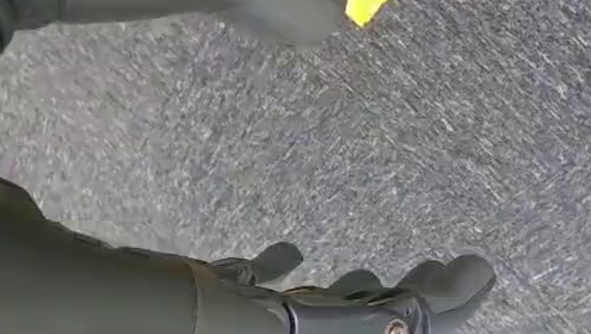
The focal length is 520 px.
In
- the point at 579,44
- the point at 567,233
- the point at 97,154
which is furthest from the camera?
the point at 97,154

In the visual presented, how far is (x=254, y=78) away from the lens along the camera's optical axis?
778 millimetres

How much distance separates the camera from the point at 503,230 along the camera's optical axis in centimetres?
71.8

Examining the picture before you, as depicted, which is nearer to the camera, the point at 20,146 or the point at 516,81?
the point at 516,81

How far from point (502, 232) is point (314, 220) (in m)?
0.298

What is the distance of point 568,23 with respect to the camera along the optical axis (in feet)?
1.854

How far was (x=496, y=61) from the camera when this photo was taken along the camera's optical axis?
2.030ft

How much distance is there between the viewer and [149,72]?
0.856 metres

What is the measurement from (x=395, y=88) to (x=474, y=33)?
0.412 ft

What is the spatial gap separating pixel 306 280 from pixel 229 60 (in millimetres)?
403

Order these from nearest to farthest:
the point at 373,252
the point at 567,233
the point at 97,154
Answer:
the point at 567,233
the point at 373,252
the point at 97,154

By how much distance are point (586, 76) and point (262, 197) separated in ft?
1.712

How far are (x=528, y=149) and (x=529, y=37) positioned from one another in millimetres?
147

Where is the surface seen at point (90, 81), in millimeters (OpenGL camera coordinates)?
(-344, 143, -920)

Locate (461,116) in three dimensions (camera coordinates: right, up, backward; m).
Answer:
(0.220, 0.067, -0.668)

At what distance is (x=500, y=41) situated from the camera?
1.990 ft

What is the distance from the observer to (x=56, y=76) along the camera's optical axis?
94.5cm

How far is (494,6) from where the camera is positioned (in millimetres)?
593

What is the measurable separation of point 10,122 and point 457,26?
86.3 centimetres

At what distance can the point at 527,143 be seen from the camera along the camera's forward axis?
64.7 centimetres

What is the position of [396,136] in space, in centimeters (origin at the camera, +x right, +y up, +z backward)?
(14.4, 4.3, -72.2)

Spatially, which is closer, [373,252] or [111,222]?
[373,252]

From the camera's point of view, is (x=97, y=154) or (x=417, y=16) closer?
(x=417, y=16)
